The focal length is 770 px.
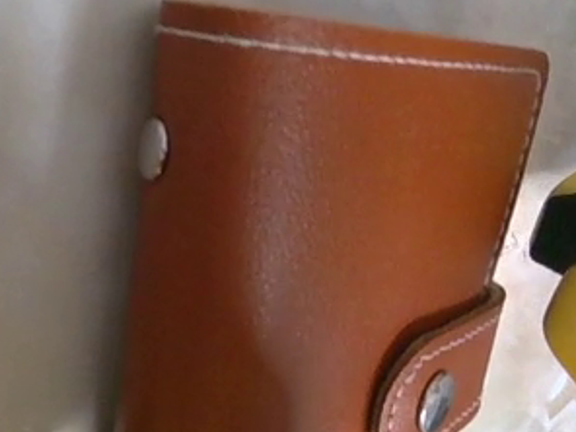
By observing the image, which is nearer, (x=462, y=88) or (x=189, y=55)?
(x=189, y=55)

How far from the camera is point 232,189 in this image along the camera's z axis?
77 millimetres

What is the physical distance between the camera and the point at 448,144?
10.1cm

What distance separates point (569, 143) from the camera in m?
0.182

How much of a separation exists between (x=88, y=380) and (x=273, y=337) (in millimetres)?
24

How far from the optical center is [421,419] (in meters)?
0.115

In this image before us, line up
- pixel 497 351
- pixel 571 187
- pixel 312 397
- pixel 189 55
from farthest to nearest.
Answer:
1. pixel 497 351
2. pixel 571 187
3. pixel 312 397
4. pixel 189 55

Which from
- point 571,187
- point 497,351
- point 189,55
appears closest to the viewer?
point 189,55

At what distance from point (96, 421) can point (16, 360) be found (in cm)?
1.7

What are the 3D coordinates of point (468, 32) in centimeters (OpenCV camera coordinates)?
(3.0, -3.1, 13.3)

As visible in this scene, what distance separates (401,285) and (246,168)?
36 mm

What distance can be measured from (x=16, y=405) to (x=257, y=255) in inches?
1.29

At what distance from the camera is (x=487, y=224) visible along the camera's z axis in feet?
0.388

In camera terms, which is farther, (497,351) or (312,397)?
(497,351)

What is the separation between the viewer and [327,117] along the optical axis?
81 mm

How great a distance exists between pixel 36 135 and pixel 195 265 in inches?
0.83

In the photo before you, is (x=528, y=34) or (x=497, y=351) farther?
(x=497, y=351)

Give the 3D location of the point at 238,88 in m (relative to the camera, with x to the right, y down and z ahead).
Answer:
(-0.005, -0.012, 0.074)

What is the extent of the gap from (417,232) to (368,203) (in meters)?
0.013

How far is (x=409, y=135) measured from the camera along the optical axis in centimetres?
9.3

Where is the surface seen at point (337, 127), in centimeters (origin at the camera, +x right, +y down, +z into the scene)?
(0.5, -0.9, 8.3)

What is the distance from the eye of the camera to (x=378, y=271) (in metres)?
0.097

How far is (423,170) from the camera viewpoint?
9.8cm
